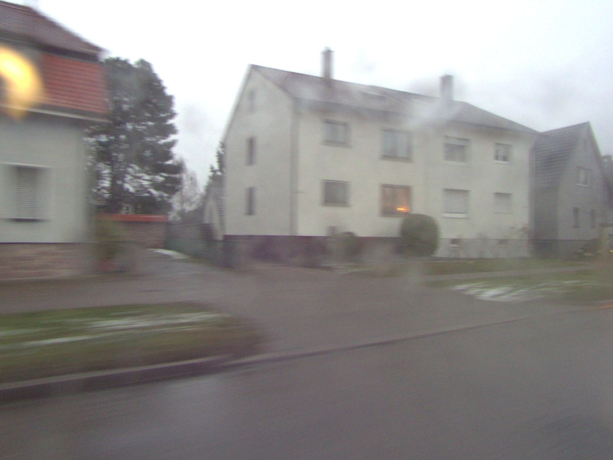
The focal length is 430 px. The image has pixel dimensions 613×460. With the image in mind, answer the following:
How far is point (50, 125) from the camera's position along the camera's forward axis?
1145 centimetres

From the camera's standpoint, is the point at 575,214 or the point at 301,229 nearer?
the point at 301,229

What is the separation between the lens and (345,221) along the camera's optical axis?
819 inches

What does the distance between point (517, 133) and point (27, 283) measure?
26152 mm

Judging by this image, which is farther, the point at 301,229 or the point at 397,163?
the point at 397,163

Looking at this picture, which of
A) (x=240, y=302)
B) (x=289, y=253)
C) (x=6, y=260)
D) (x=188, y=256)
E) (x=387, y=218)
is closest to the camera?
(x=240, y=302)

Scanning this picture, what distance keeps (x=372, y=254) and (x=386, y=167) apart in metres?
5.31

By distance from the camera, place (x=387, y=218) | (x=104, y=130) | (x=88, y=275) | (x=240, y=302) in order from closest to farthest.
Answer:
(x=240, y=302)
(x=88, y=275)
(x=387, y=218)
(x=104, y=130)

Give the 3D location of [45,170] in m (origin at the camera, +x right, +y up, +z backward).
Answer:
(-7.35, 1.61, -11.41)

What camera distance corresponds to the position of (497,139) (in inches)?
1008

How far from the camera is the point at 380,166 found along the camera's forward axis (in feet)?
71.4

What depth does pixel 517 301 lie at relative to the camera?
33.6ft

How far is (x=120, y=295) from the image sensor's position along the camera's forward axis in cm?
880

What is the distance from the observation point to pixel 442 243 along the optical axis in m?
23.6

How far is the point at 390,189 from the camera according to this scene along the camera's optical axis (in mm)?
22334

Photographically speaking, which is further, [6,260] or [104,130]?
[104,130]

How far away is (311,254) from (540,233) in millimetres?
19626

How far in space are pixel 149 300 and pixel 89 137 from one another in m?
6.20

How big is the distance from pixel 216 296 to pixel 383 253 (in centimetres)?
1101

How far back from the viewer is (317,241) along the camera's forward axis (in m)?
20.0

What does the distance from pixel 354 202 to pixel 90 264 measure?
1215 cm

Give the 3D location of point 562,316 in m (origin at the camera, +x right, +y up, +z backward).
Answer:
(4.82, -1.56, -8.43)

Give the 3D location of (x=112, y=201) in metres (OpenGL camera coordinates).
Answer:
(-18.26, 2.59, -38.64)
